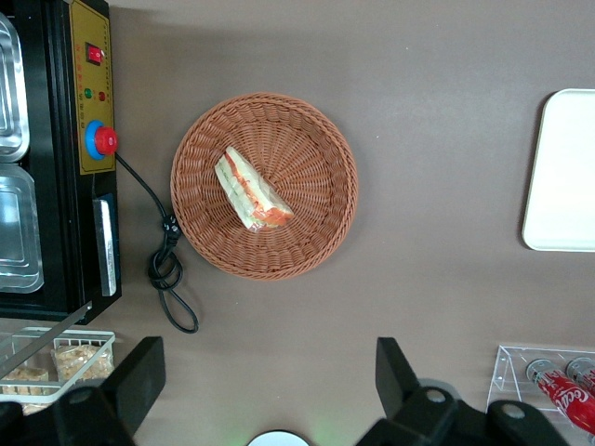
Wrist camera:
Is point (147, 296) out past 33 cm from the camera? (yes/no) yes
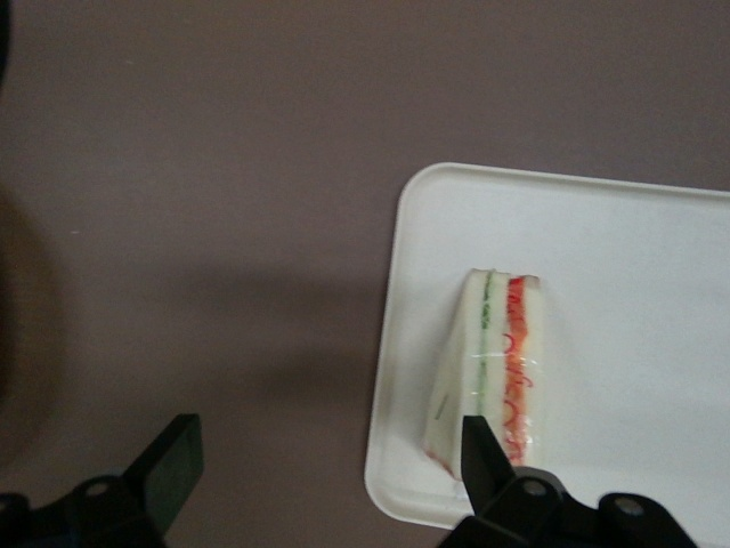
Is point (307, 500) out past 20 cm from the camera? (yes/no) yes
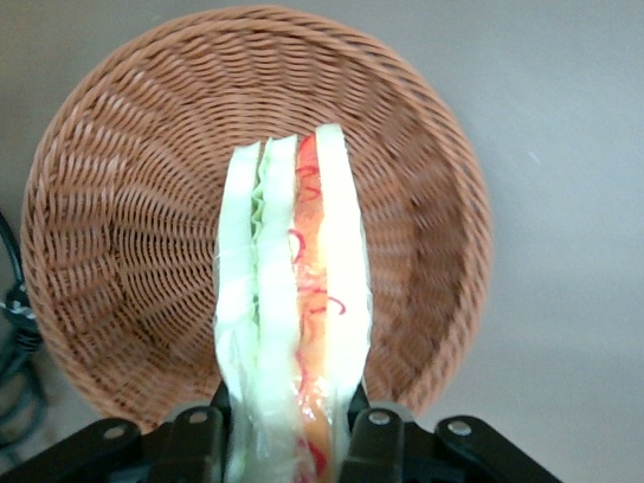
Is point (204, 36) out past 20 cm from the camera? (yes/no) yes
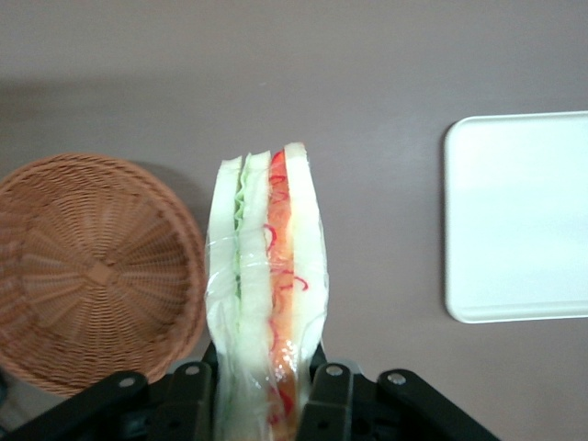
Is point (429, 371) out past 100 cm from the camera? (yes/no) no
